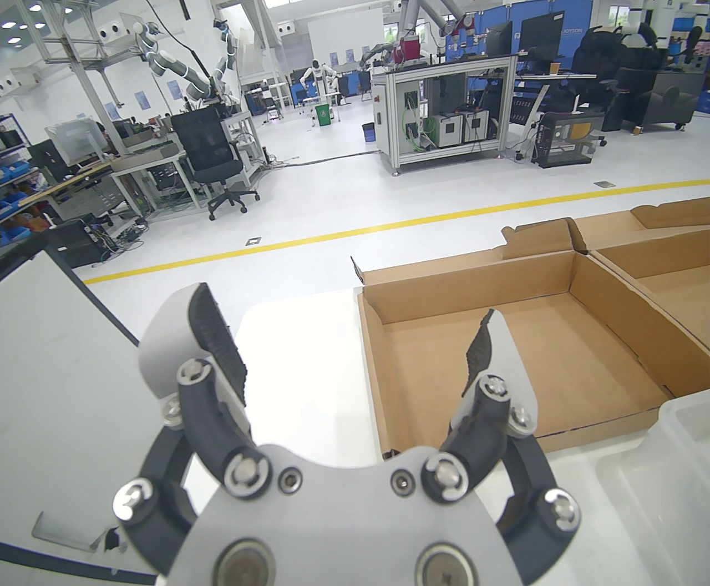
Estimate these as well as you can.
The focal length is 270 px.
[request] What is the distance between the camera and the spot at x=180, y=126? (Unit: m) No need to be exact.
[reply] About 2.55 meters
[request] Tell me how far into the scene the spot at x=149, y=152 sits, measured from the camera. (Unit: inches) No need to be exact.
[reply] About 112 inches
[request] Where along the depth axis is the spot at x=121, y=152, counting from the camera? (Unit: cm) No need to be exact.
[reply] About 311 centimeters
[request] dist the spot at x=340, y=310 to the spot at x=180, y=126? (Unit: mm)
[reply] About 3181 millimeters
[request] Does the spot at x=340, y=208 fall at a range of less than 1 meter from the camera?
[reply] No
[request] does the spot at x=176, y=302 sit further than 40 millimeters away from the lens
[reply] Yes
